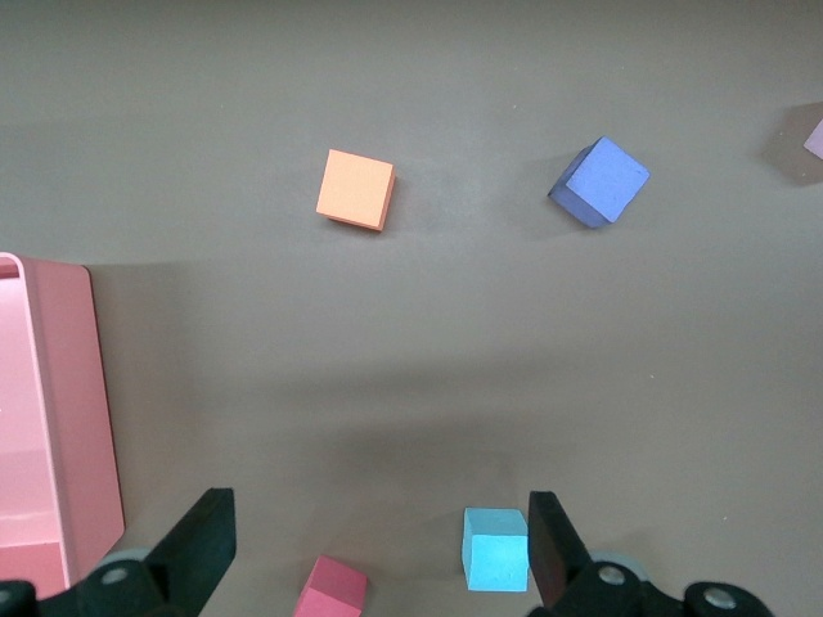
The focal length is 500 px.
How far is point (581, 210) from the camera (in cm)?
48.8
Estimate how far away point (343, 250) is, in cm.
52.0
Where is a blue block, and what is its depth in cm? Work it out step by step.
Location: (605, 179)
Edges: (574, 215), (624, 153)
Size in the image = sqrt((624 - 574)**2 + (215 - 153)**2) = 80 px
Real size ~ 7.2 cm
Distance from the camera = focal length * real size / size in the image = 500 * 7.2 / 80 = 45.0 cm
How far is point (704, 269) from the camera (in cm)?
53.0
